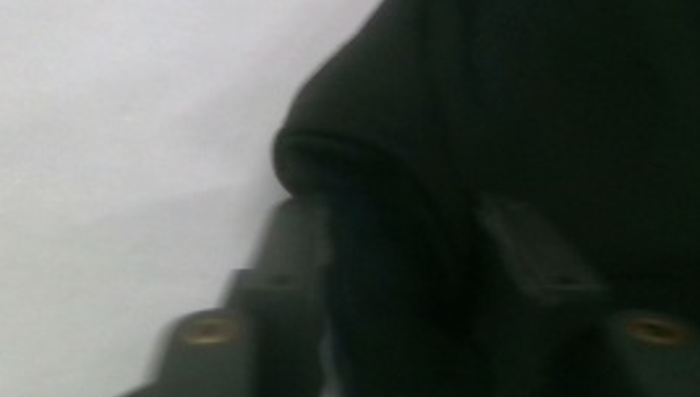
Q1. Which is nearer to the camera, would you say: pixel column 403, row 228 or pixel column 455, row 27?
A1. pixel column 403, row 228

Q2. Along the viewing direction, how far away is the dark fabric near column 380, row 285? Report lengths in inches. Roughly is fine.
A2. 4

Q3. Based on this photo, what's the distance between the dark fabric near column 380, row 285 and pixel column 387, row 11? Report lengths in inches. Roughly is fine.
A3. 2

Q4. Depth estimate for pixel column 385, row 236, please. Report lengths in inches. Roughly is fine.
A4. 4

Q5. Estimate how far from the lens pixel column 173, row 283 is. Report lengths in inches. Roughly is fine.
A5. 4

Q6. Camera distance of pixel column 387, row 11? Report lengths in inches. Roughly is fine.
A6. 5

Q7. Now find how far pixel column 173, row 283 is from pixel column 455, row 27. Report lengths in inches. Roughly is fine.
A7. 3

Q8. Judge whether pixel column 134, row 9 lies more than 11 inches away from the camera.
A8. No

